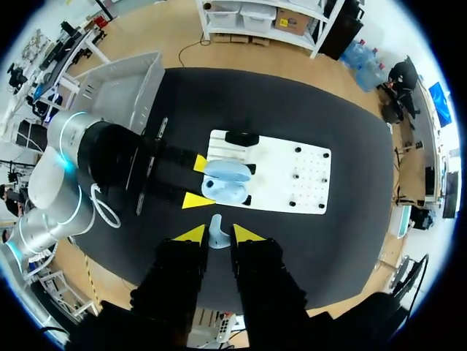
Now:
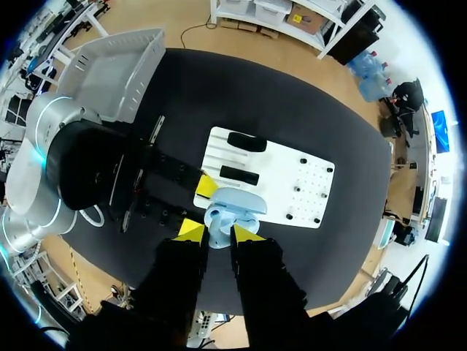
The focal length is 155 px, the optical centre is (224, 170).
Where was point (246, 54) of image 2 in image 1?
[242, 65]
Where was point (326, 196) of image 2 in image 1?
[327, 180]
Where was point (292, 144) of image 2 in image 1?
[285, 136]
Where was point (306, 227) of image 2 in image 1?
[312, 213]
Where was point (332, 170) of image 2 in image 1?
[328, 155]
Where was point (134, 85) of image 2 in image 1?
[142, 102]
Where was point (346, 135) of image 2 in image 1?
[339, 121]
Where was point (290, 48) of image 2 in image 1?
[283, 53]
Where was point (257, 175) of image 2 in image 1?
[253, 165]
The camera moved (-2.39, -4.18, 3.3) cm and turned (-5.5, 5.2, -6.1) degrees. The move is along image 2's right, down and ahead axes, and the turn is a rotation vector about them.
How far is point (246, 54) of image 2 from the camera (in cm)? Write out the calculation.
Match in image 1: (242, 65)
Lens distortion: too large to triangulate
Depth: about 104.6 cm
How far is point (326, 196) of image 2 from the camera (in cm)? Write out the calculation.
Match in image 1: (327, 180)
Lens distortion: too large to triangulate
Depth: about 29.2 cm
